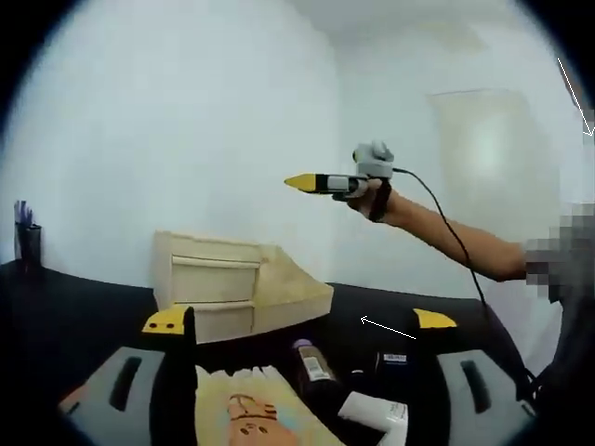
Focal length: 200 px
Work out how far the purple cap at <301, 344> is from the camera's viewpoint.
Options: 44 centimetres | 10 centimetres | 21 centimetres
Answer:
21 centimetres
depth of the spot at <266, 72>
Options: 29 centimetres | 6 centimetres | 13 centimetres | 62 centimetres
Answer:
62 centimetres
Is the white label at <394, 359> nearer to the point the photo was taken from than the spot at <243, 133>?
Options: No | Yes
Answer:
Yes
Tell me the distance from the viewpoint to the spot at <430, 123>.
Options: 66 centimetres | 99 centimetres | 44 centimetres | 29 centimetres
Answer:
66 centimetres
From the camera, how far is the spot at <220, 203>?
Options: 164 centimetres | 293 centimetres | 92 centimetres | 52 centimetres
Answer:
52 centimetres
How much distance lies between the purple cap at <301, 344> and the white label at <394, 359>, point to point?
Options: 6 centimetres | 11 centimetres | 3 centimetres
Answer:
11 centimetres
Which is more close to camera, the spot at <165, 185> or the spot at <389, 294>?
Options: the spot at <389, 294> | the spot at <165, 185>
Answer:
the spot at <165, 185>
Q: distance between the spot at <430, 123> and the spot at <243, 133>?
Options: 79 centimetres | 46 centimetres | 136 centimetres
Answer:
79 centimetres
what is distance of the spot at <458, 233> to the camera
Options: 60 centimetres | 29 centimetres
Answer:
29 centimetres
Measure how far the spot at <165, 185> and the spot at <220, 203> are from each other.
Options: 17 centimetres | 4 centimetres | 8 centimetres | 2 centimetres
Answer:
17 centimetres
